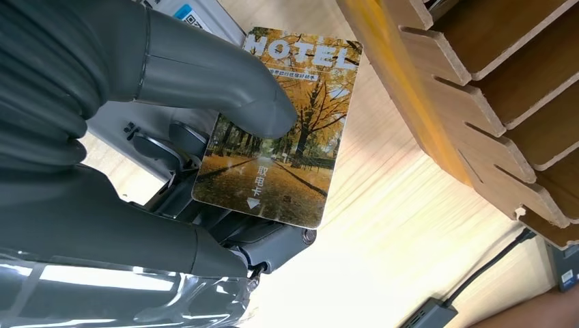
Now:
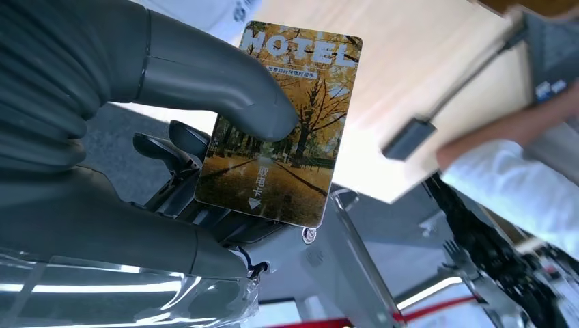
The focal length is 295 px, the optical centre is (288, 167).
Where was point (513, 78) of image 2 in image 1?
[534, 261]
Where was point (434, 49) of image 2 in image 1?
[453, 230]
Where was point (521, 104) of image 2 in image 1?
[545, 287]
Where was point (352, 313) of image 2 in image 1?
out of view
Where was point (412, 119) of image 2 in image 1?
[430, 298]
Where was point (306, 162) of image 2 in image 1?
moved
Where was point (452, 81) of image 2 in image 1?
[471, 261]
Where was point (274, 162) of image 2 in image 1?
moved
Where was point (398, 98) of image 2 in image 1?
[415, 275]
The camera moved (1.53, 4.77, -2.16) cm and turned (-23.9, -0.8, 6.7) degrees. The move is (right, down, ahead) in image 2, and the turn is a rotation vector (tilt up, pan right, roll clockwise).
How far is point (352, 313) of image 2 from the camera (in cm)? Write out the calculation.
Same point in image 1: out of view, so can't triangulate
Depth ≈ 122.9 cm
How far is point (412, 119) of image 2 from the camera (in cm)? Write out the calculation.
Same point in image 1: (430, 298)
Lens distortion: small
Corrected for the turn = (430, 298) rotated by (23.9, 0.8, -6.7) degrees = (430, 152)
Parallax in y = 152 − 119 = 33 px
Pixels from centre = 152 − 167 = -15 px
Depth = (focal length × move down − pixels from centre × move ahead) ÷ parallax = (295 × 4.77 − (-15) × (-2.16)) ÷ 33 = (1407.15 − 32.4) ÷ 33 = 1374.75 ÷ 33 = 41.7 cm
